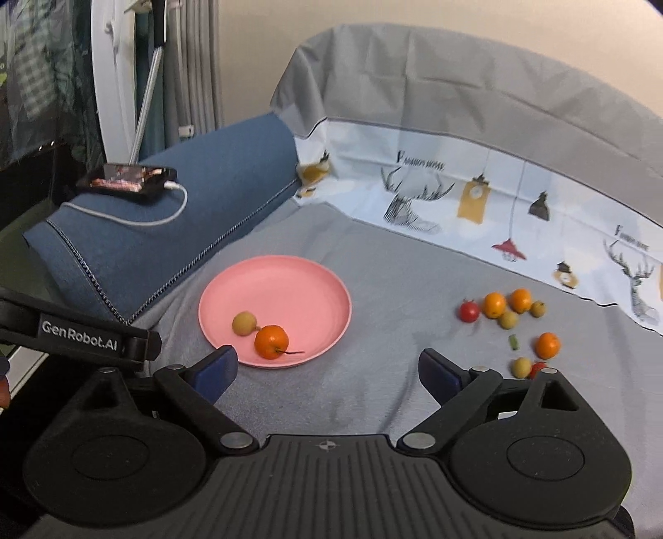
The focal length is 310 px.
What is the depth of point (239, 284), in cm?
43.3
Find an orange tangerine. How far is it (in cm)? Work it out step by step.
Pixel: (270, 341)
Opposite edges: (254, 342), (289, 342)
Apparent size = 289 - 254 = 35 px
Actual size ≈ 4.0 cm
Distance = focal length * actual size / apparent size = 310 * 4.0 / 35 = 35.4 cm
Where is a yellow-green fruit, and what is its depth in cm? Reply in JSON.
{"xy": [243, 322], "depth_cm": 36.8}
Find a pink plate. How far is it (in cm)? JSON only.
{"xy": [290, 277], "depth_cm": 45.4}
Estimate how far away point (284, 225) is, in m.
0.549
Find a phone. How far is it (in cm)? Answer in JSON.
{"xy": [131, 176], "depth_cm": 35.3}
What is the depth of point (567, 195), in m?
0.550
